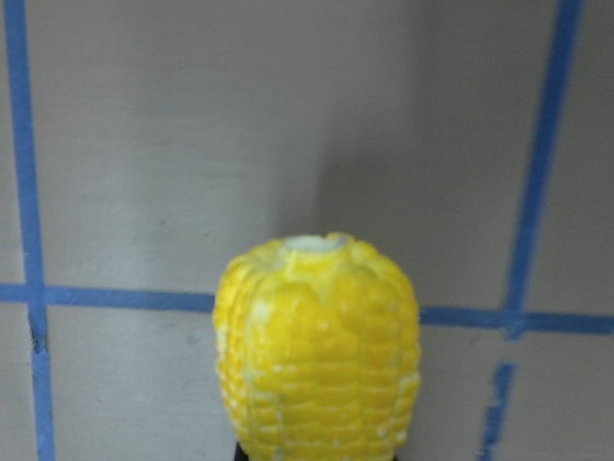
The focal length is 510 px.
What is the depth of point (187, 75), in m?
0.236
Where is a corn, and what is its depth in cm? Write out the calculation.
Pixel: (317, 314)
Edges: (220, 382), (417, 375)
Span in pixels = √((417 - 220)² + (382 - 375)²) = 197 px
Real span ≈ 4.9 cm
Depth = focal length × real span / span in pixels = 510 × 4.9 / 197 = 12.7 cm
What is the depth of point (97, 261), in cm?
26.3
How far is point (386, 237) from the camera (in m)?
0.249
